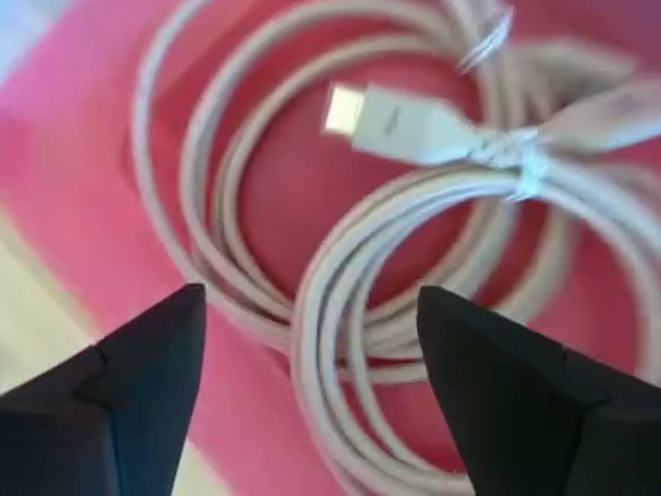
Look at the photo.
**You're trying to reach the pink bin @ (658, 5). Move left or right?
(1) right (2) left**
1

